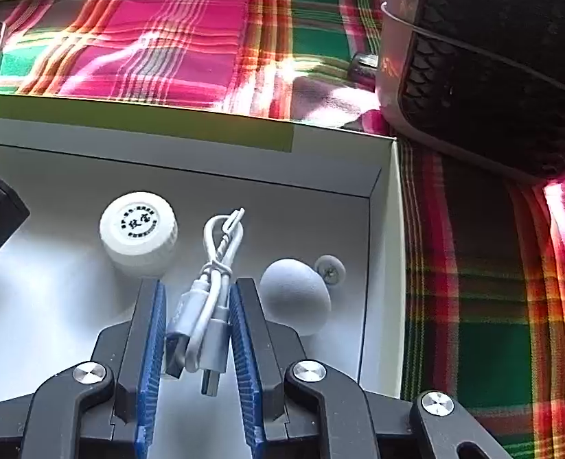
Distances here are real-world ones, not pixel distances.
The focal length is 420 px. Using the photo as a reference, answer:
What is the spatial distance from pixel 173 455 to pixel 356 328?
73 millimetres

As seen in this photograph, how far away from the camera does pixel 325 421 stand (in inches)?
2.85

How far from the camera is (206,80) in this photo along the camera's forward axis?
0.21 meters

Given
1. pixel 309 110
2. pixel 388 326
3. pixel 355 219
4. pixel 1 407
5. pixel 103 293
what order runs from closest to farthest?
pixel 1 407, pixel 388 326, pixel 103 293, pixel 355 219, pixel 309 110

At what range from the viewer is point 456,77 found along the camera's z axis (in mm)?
157

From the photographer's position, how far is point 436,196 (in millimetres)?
184

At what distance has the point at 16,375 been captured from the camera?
0.396ft

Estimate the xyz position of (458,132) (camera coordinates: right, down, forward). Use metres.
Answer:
(0.080, -0.041, 0.175)

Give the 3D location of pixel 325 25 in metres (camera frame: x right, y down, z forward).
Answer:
(0.034, -0.135, 0.262)

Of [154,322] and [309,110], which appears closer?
[154,322]

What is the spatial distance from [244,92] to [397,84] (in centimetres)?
8.0

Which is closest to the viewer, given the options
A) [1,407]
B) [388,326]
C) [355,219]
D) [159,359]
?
[1,407]

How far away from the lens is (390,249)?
0.431 feet

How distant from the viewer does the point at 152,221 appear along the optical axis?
13.9 centimetres

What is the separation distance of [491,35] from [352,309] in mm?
115

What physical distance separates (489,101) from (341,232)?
8.4 centimetres

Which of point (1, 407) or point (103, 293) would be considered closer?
point (1, 407)

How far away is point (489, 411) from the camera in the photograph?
0.13 metres

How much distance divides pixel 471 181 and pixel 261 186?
103 millimetres

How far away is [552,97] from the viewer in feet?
0.47

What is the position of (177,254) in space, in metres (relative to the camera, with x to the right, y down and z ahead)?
(-0.039, 0.009, 0.153)

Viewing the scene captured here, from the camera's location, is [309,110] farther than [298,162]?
Yes

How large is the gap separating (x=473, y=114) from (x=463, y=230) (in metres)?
0.05
